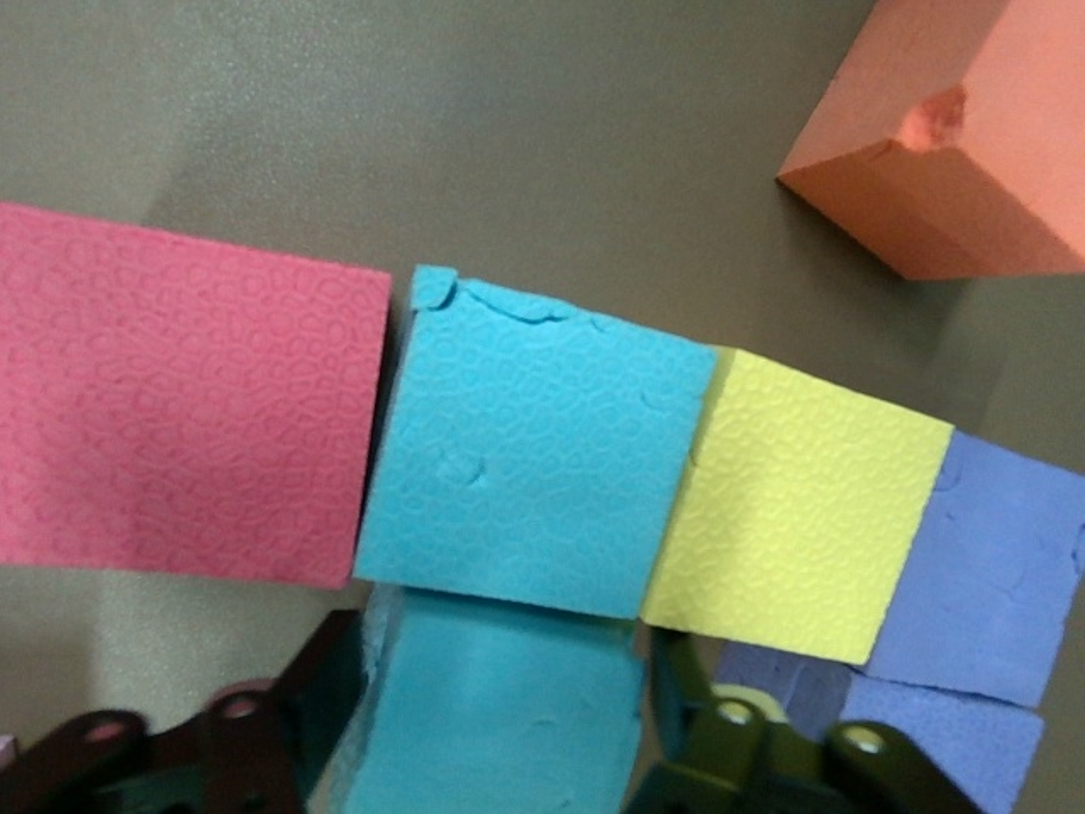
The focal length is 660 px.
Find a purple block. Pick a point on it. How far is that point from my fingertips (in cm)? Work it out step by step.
Where the fingertips would meet: pixel (506, 662), depth ≈ 16.4 cm
Purple block: pixel (999, 568), depth ≈ 16.1 cm
Ahead = object depth − fingertip depth = 16.1 − 16.4 = -0.3 cm
Right of the fingertips ≈ 12.2 cm
Down from the fingertips ≈ -2.4 cm
Straight-line distance = √(ahead² + right² + down²) = √((-0.3)² + 12.2² + (-2.4)²) = 12.4 cm
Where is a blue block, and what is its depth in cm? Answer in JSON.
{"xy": [534, 458], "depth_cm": 12.5}
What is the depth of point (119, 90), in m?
0.150
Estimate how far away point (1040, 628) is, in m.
0.167
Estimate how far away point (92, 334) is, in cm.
10.5
